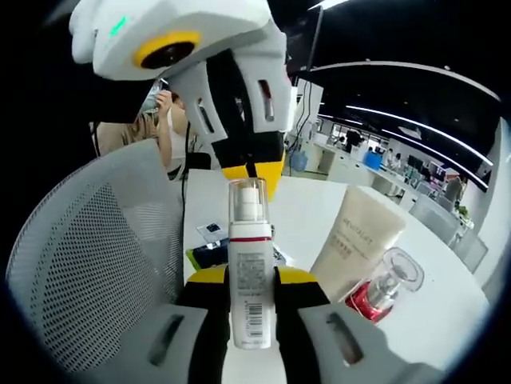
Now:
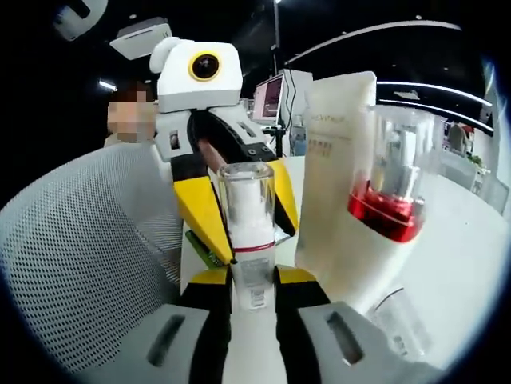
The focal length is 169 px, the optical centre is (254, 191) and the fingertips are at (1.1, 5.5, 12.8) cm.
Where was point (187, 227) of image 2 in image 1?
[188, 241]
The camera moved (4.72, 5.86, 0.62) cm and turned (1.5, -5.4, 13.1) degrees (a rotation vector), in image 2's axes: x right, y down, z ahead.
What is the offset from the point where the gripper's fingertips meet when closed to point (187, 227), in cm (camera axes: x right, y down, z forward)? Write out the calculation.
Match in image 1: (188, 241)
Lens distortion: too large to triangulate
Depth by eye ~ 26.3 cm
Right of the camera ~ -11.2 cm
Down from the camera ~ 6.0 cm
Offset = (right, down, depth) - fingertips = (-11.2, 6.0, 26.3) - (1.1, 5.5, 12.8) = (-12.3, 0.5, 13.5) cm
Is that point where the fingertips would close? no
